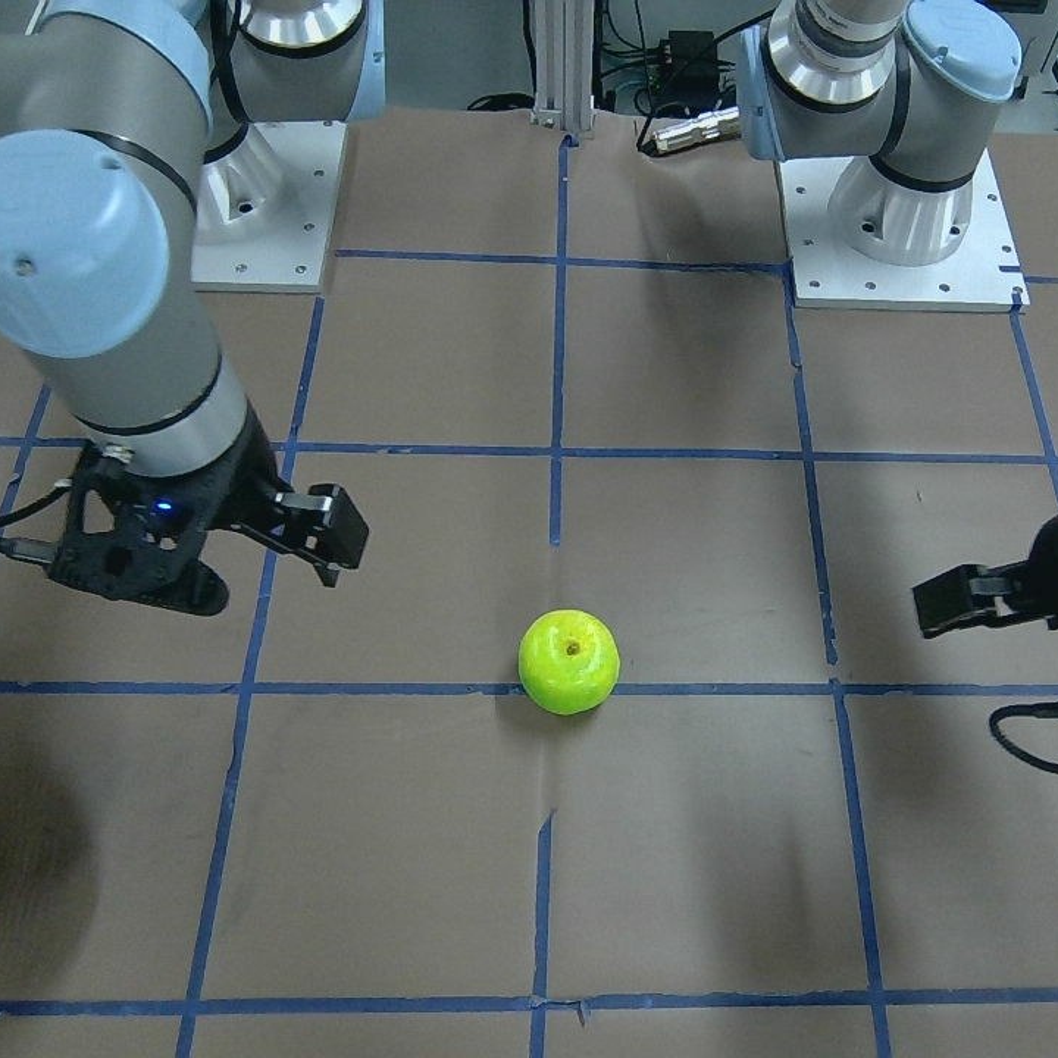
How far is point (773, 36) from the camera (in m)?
0.896
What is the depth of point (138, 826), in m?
0.781
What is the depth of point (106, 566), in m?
0.495
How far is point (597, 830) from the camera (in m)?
0.798
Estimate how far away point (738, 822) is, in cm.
80.2
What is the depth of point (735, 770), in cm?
82.7
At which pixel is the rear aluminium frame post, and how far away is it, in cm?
(563, 100), 116.1 cm
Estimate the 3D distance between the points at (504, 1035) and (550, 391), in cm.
56.8
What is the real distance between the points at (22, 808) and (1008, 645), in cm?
81.2
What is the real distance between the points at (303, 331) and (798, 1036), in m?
0.784
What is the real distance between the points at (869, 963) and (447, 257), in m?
0.790
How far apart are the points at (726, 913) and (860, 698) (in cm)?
21.1
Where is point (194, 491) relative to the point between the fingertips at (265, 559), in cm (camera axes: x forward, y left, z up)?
-16.8, -2.6, 3.7
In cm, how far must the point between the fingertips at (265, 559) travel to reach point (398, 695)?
20.8
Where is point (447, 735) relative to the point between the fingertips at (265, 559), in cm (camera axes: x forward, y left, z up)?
15.6, -9.1, -14.6
